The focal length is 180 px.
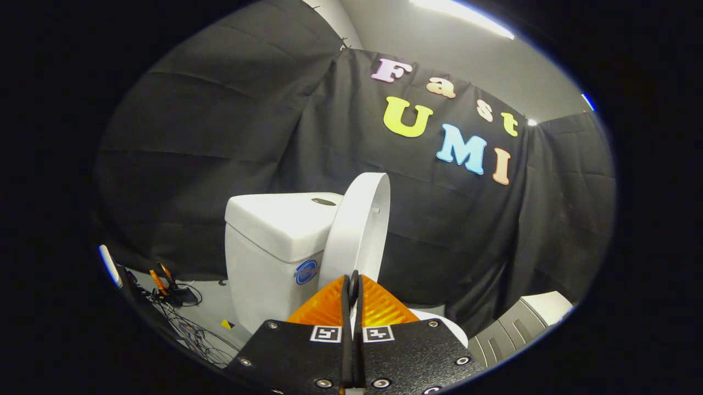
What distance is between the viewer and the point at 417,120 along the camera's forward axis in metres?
1.025

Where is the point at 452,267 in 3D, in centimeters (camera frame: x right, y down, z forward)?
(64.4, 49.4, 103.6)

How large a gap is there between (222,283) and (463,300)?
1.601m

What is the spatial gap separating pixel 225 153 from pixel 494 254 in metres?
1.825

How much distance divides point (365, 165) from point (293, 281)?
3.099ft

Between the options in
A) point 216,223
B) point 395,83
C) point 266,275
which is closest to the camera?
point 266,275

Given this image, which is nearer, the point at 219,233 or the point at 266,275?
the point at 266,275

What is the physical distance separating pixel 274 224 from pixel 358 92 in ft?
4.014

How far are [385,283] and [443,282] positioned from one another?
16.57 inches

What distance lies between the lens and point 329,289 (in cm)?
11.8

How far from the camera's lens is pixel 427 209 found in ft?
3.324

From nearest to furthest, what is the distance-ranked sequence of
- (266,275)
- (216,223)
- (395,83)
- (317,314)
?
1. (317,314)
2. (266,275)
3. (216,223)
4. (395,83)

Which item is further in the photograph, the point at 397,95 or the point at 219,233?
the point at 397,95

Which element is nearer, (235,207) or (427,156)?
(235,207)

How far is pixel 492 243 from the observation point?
3.346 ft

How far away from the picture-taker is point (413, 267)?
1.025 metres

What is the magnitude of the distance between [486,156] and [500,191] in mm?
310

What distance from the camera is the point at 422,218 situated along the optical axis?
1.013m

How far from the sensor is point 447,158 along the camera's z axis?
1.018 m

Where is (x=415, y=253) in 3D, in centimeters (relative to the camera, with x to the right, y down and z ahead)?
(34.7, 33.7, 101.8)

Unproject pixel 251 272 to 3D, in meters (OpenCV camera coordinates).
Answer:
(-0.131, 0.095, 0.177)

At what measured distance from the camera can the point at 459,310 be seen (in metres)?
1.013

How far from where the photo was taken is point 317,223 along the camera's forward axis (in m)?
0.198
